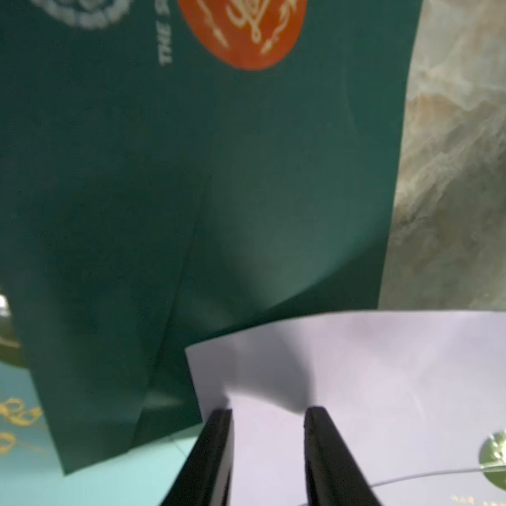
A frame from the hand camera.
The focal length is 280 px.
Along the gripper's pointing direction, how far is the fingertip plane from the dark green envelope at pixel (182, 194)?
Still 0.8 cm.
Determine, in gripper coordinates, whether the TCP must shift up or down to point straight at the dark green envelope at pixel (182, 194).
You'd move up.
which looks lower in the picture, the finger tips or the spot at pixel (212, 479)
In the picture, the spot at pixel (212, 479) appears lower than the finger tips.
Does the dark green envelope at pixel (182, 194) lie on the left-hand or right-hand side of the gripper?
Left!
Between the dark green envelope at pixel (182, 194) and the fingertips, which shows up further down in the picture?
In the picture, the fingertips appear further down.
